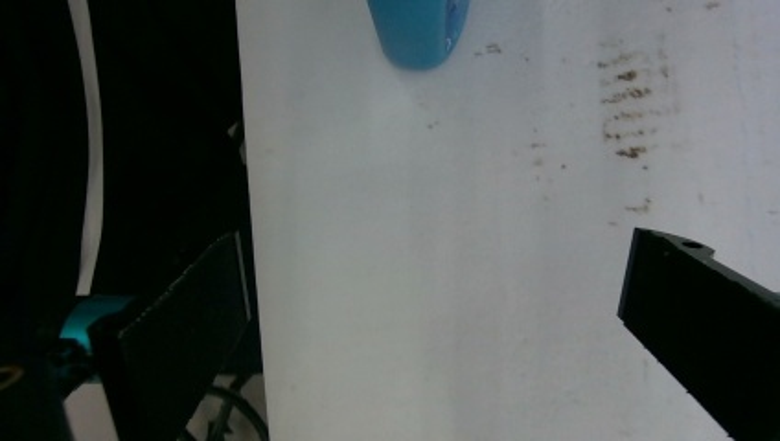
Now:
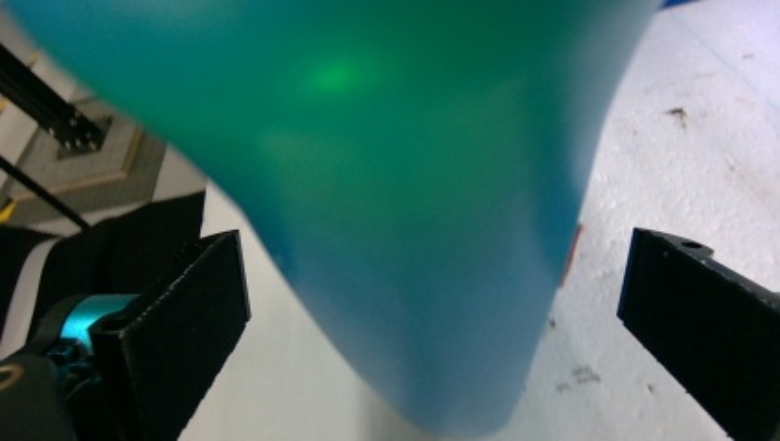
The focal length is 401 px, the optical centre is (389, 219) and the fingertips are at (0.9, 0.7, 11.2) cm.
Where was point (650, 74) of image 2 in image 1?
out of view
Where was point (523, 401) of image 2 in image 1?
[454, 59]
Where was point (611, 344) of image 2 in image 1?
[514, 33]
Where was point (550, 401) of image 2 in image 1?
[469, 60]
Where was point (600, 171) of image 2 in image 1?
out of view
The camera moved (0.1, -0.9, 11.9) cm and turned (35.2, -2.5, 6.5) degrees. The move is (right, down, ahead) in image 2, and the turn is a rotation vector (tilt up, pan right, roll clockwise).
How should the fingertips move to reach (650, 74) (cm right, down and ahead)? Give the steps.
Match in image 1: out of view, so can't triangulate
Estimated depth ≈ 21.7 cm
Right of the camera ≈ 14.3 cm
Down from the camera ≈ -8.0 cm
From the fingertips = (right, down, depth) − fingertips = (14.3, -8.0, 21.7) − (0.9, 0.7, 11.2) = (13.4, -8.7, 10.5) cm
Is that point where the fingertips would close? no
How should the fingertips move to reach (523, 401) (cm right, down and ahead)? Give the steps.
Match in image 1: (454, 59)
Lens distortion: small
Corrected for the turn = (454, 59) rotated by (-35.2, 2.5, -6.5) degrees = (465, 307)
Shift in y = 307 − 401 = -94 px
Pixels from centre = 307 − 219 = 88 px
Depth = (focal length × move down − pixels from centre × move ahead) / shift = (401 × (-0.9) − 88 × 11.9) / (-94) = (-360.9 − 1047.2) / (-94) = -1408.1 / (-94) = 15.0 cm
Right of the camera = (x − centre x) × depth / focal length = (523 − 389) × 15.0 / 401 = 5.0 cm
Down from the camera = (y − centre y) × depth / focal length = (401 − 219) × 15.0 / 401 = 6.8 cm
From the fingertips = (right, down, depth) − fingertips = (5.0, 6.8, 15.0) − (0.9, 0.7, 11.2) = (4.1, 6.1, 3.8) cm
Is that point where the fingertips would close? no
